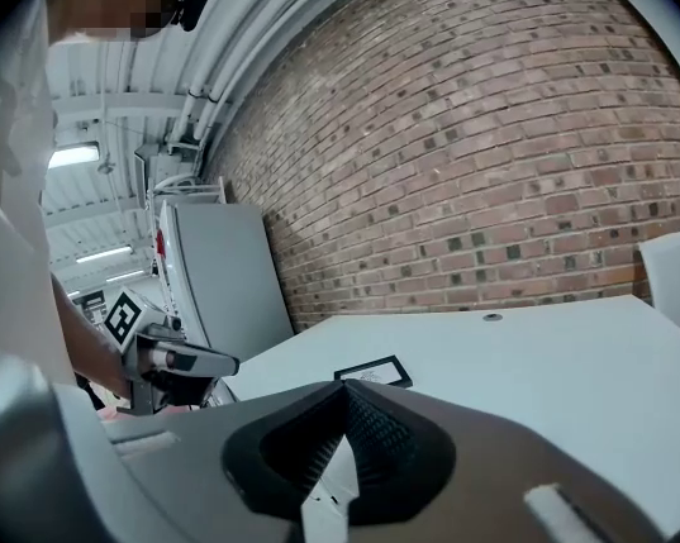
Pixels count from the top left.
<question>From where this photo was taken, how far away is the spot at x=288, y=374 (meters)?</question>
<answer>Roughly 0.481 m</answer>
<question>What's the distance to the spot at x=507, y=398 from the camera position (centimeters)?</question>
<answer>Roughly 19.4 cm</answer>
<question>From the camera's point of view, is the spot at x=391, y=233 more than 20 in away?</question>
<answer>Yes</answer>
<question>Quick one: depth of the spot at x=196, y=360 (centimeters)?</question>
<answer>Roughly 18.0 cm</answer>
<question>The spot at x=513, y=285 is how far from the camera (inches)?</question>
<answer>Roughly 18.6 in</answer>
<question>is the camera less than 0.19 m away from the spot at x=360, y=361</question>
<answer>No</answer>
